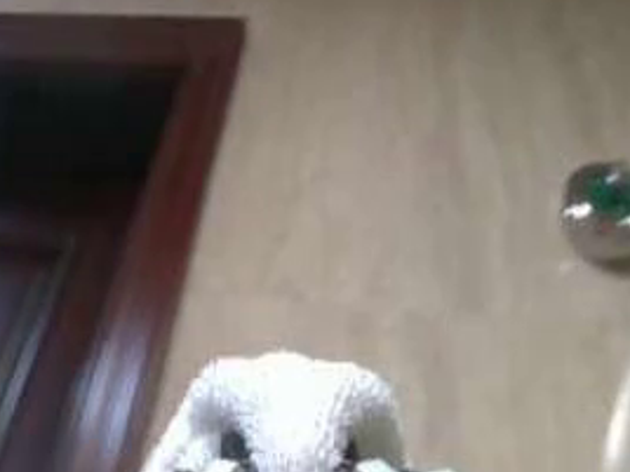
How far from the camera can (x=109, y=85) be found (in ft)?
3.18

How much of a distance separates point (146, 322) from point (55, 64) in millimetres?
400

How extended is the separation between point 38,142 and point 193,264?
375 millimetres

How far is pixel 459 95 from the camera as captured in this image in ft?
3.03

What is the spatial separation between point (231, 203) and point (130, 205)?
221mm

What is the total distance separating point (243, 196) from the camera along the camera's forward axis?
82.1cm

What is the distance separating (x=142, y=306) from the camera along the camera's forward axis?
70.9 cm

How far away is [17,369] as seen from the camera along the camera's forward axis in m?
0.82

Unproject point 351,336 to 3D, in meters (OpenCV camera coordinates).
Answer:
(0.031, 0.068, 0.699)

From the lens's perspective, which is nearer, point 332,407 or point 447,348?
point 332,407

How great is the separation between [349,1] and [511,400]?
1.820 ft

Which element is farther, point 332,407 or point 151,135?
point 151,135

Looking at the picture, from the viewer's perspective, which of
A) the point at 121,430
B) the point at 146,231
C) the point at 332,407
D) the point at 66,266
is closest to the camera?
the point at 332,407

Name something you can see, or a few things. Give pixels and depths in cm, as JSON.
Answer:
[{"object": "towel", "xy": [285, 412], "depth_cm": 20.4}]

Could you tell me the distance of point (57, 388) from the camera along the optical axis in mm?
797

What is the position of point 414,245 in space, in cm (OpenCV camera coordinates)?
(9.7, 0.6, 77.0)

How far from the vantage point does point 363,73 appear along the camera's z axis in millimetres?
960

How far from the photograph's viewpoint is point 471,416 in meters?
0.64
